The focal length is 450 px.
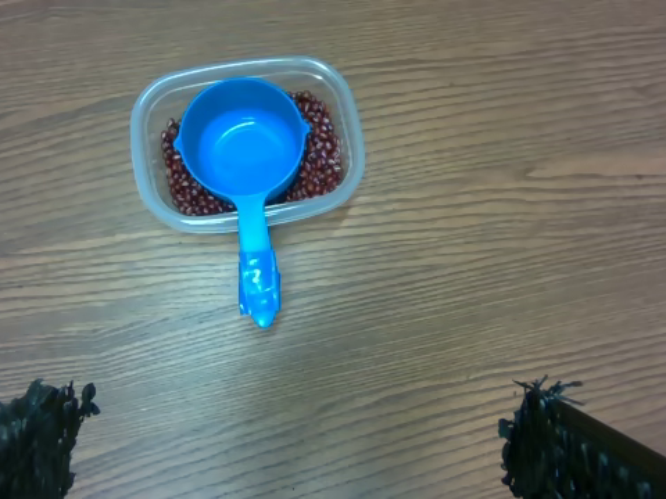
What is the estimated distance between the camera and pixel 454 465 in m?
0.378

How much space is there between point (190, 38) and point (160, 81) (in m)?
0.111

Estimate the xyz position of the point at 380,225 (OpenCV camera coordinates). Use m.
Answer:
(0.041, -0.021, 0.395)

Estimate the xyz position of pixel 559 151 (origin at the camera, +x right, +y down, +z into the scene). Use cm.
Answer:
(20.9, -9.1, 43.0)

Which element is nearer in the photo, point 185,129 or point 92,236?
point 185,129

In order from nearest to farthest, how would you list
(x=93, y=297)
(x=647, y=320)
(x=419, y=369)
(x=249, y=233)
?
(x=249, y=233) < (x=93, y=297) < (x=419, y=369) < (x=647, y=320)

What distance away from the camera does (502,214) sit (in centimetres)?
41.4

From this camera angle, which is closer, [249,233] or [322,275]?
[249,233]

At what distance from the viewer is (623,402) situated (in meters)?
0.409

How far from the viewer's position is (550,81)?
0.439 metres

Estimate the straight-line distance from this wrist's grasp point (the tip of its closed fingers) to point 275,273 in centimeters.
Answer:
20.3

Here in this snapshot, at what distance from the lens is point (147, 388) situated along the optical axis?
0.348 m

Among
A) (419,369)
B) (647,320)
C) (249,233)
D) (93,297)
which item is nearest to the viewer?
(249,233)

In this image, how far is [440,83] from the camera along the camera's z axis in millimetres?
421

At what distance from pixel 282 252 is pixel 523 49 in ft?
0.994

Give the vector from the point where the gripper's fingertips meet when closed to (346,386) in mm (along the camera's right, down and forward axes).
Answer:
(17, 78, 278)

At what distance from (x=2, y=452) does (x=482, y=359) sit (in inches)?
14.83

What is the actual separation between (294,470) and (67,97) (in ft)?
1.195

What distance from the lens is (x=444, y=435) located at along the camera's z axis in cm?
38.0

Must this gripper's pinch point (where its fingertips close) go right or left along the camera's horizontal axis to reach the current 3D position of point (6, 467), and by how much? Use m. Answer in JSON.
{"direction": "left", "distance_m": 0.046}

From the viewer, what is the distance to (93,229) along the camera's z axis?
1.168 feet

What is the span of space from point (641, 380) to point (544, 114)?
254mm

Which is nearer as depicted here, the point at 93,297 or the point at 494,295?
the point at 93,297

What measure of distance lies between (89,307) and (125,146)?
0.450ft

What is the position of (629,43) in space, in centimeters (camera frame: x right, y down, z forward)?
(28.9, -20.2, 45.8)

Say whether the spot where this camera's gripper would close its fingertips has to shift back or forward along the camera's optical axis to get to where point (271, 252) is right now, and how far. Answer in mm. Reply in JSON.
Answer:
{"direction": "forward", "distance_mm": 202}

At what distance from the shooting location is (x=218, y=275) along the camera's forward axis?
0.367 metres
